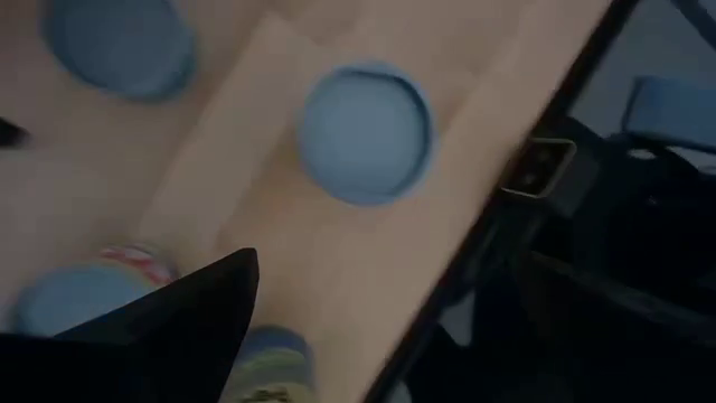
Would you say the point at 210,270 sits under 6 cm away from the camera? Answer yes or no.
No
Would you say the point at 439,139 sits under 60 cm away from the camera? Answer yes or no.
Yes
Would you say the point at 156,283 sits under 30 cm away from the camera? Answer yes or no.
Yes
